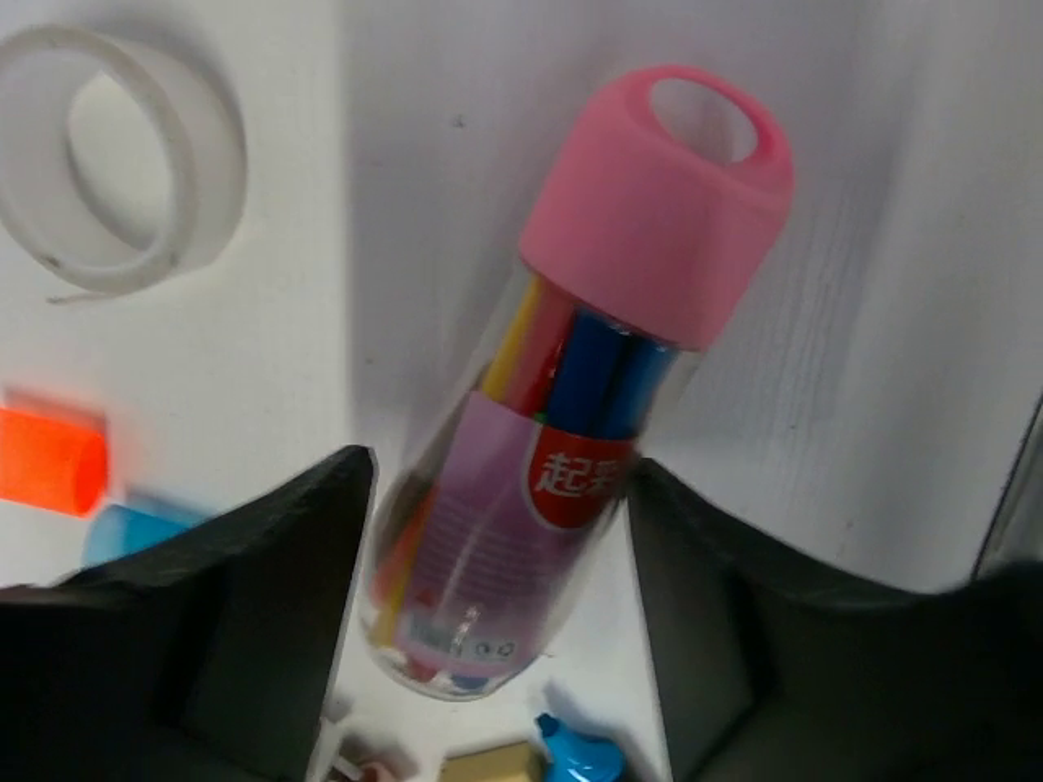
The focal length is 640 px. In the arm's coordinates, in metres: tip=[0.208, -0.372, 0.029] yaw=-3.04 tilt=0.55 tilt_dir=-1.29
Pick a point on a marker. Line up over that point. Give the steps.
Marker: at (595, 342)
Going straight down, the gripper lands at: (495, 468)
Offset right in the image ≈ 0.022 m
Offset up in the image ≈ 0.037 m
Image right, in the arm's axes = (cos(yaw), sin(yaw)) = (cos(-3.04), sin(-3.04)) = (-0.995, -0.101)
Image up, in the arm's axes = (-sin(yaw), cos(yaw)) = (0.101, -0.995)
Move = offset right × image right + offset up × image up = 0.022 × (-0.995, -0.101) + 0.037 × (0.101, -0.995) = (-0.018, -0.039) m
New position = tip + move = (0.208, -0.372) + (-0.018, -0.039) = (0.190, -0.411) m
Distance to move = √((-0.018)² + (-0.039)²) = 0.043 m
Lined up already (within 0.02 m)? 0.043 ≥ 0.02, so no
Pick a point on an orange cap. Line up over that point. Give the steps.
Orange cap: at (52, 460)
Going straight down, the gripper lands at: (495, 468)
Offset right in the image ≈ -0.124 m
Offset up in the image ≈ -0.009 m
Image right, in the arm's axes = (cos(yaw), sin(yaw)) = (cos(-3.04), sin(-3.04)) = (-0.995, -0.101)
Image up, in the arm's axes = (-sin(yaw), cos(yaw)) = (0.101, -0.995)
Move = offset right × image right + offset up × image up = -0.124 × (-0.995, -0.101) + (-0.009) × (0.101, -0.995) = (0.122, 0.021) m
New position = tip + move = (0.208, -0.372) + (0.122, 0.021) = (0.330, -0.351) m
Distance to move = √(0.122² + 0.021²) = 0.124 m
Lined up already (within 0.02 m)? 0.124 ≥ 0.02, so no
